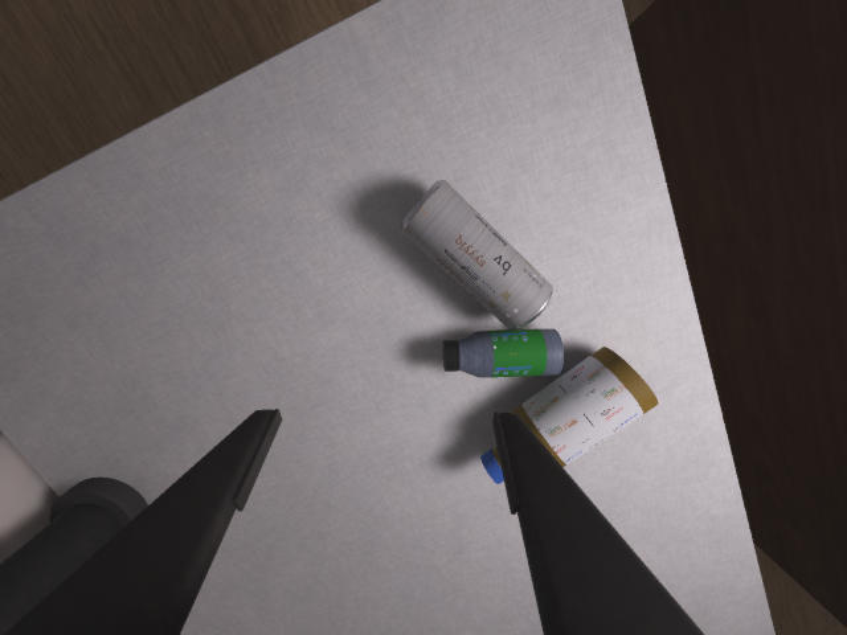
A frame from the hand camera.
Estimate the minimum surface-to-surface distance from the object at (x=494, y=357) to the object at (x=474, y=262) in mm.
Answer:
5
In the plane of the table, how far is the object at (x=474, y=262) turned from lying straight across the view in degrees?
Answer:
42
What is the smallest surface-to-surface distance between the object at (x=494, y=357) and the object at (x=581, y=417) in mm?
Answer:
8
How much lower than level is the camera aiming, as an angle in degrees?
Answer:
75
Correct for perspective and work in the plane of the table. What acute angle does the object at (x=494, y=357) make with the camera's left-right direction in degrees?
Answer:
2
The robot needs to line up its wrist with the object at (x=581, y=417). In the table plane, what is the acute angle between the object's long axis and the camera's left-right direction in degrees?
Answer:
39
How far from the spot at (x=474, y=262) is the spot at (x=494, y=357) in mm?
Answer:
87
